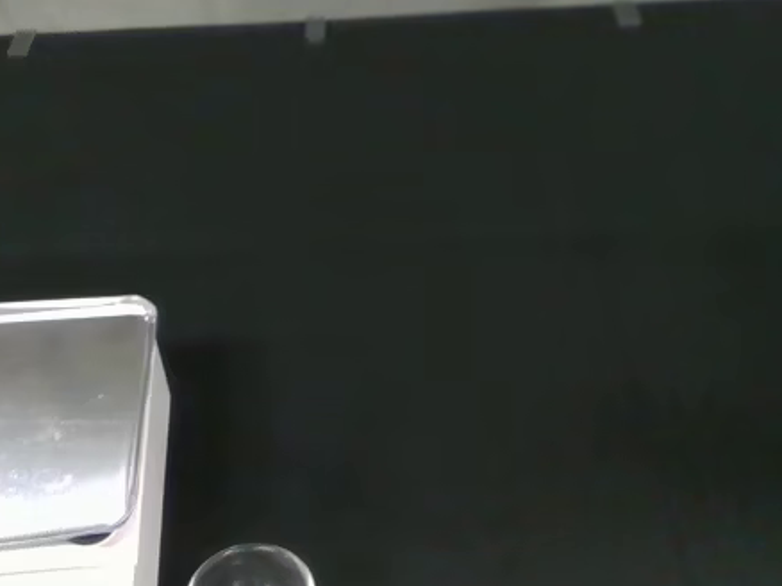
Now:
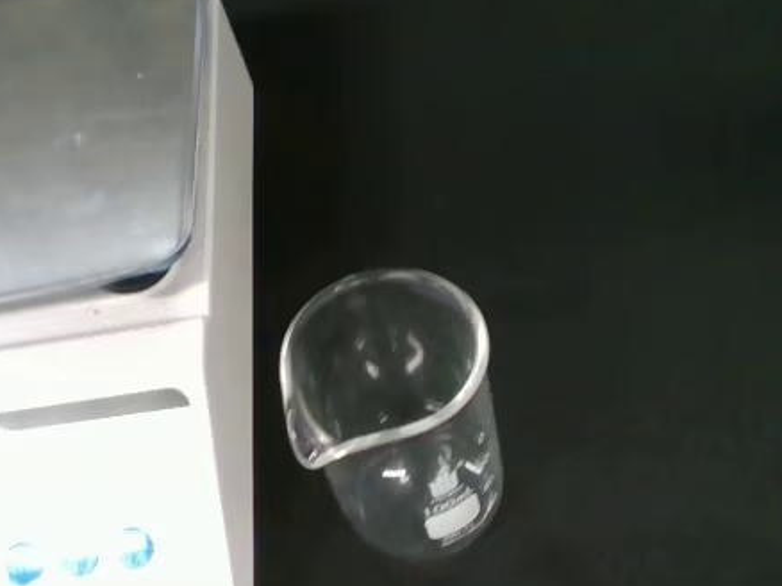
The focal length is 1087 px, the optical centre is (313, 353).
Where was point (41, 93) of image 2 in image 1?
[31, 400]
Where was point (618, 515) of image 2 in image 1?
out of view
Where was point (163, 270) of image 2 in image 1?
[109, 532]
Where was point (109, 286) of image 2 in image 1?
[72, 539]
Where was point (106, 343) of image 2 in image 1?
[65, 578]
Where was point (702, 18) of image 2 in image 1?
[474, 383]
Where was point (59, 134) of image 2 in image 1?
[43, 430]
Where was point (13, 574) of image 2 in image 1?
out of view
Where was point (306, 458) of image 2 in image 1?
out of view
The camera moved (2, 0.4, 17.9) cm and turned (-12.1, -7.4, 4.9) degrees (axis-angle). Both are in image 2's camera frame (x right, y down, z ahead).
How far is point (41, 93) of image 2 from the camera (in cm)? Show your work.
Same point in image 1: (31, 400)
Lens distortion: small
Without the rotation = (31, 400) rotated by (12.1, 7.4, -4.9) degrees = (170, 188)
Parallax in x = 170 - 41 = 129 px
Pixels from centre = 170 - 313 = -143 px
Depth = (focal length × move right - pixels from centre × move ahead) / parallax = (1087 × 2 - (-143) × 17.9) / 129 = (2174 - (-2559.7)) / 129 = 4733.7 / 129 = 36.7 cm
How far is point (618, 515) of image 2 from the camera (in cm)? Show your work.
Same point in image 1: out of view, so can't triangulate
Depth ≈ 31.4 cm
